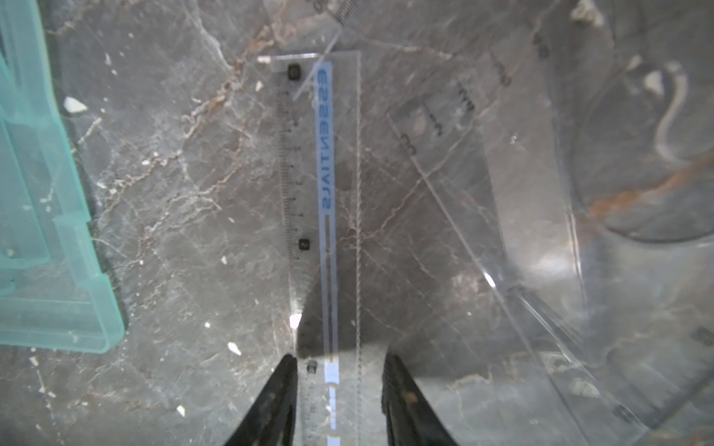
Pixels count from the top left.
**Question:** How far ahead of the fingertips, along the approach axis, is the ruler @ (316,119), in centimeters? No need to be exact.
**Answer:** Approx. 2 cm.

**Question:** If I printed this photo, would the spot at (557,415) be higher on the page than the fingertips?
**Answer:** No.

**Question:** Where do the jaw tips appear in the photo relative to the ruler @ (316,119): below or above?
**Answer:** Below.

